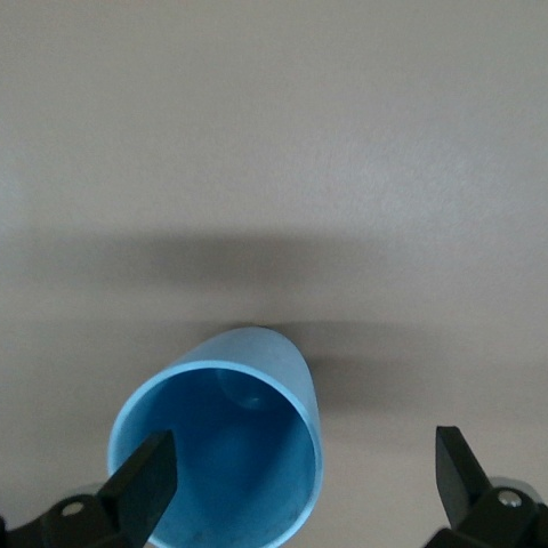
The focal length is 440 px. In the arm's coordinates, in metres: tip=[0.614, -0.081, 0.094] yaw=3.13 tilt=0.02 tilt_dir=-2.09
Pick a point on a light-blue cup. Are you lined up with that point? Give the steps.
Light-blue cup: at (236, 402)
Where the gripper would land: (313, 362)
Error right in the image ≈ -0.045 m
Error up in the image ≈ -0.024 m
Image right, in the arm's axes = (cos(yaw), sin(yaw)) = (cos(3.13), sin(3.13)) = (-1.000, 0.012)
Image up, in the arm's axes = (-sin(yaw), cos(yaw)) = (-0.012, -1.000)
Move = error right · image right + error up · image up = -0.045 · (-1.000, 0.012) + (-0.024) · (-0.012, -1.000) = (0.045, 0.023) m
New position = tip + move = (0.614, -0.081) + (0.045, 0.023) = (0.659, -0.058) m
Length of the move = √(0.045² + 0.023²) = 0.051 m
Lined up (within 0.02 m)? 0.051 ≥ 0.02, so no
